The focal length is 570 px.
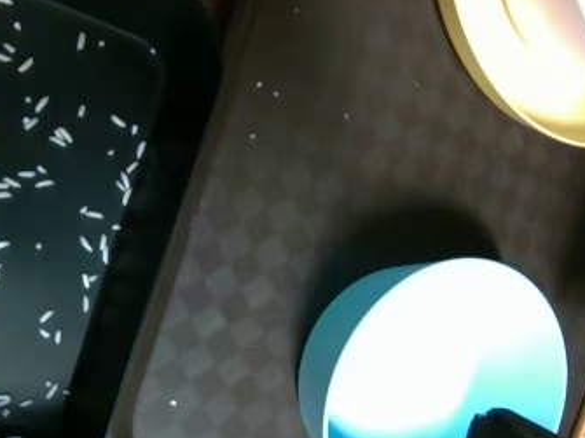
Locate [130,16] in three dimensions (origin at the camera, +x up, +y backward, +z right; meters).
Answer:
(0.075, -0.207, -0.061)

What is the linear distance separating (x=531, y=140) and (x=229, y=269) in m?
0.171

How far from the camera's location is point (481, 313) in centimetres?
27.2

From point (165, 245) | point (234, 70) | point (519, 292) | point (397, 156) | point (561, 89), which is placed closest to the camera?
point (165, 245)

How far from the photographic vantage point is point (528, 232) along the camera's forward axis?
311 mm

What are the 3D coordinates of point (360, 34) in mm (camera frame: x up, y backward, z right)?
(81, -258, 28)

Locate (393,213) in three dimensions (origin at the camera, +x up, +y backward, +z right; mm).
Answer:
(2, -274, 46)

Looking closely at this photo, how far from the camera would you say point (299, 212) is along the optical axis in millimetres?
252

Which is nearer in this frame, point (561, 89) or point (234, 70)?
point (234, 70)

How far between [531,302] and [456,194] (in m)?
0.063

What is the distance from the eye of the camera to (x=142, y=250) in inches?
8.29

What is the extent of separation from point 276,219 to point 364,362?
0.080 meters

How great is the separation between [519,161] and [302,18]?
0.135 meters

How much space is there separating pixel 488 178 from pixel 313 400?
0.144 metres

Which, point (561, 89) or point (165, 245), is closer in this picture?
point (165, 245)

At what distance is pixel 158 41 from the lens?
0.705 feet

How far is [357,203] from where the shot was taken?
0.265 meters

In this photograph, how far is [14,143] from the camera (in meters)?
0.197

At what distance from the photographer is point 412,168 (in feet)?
0.907

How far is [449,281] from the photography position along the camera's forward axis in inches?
10.05

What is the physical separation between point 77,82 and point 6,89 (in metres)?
0.026

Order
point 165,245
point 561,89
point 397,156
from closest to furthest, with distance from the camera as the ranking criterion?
point 165,245, point 397,156, point 561,89

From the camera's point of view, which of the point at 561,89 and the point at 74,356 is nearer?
the point at 74,356
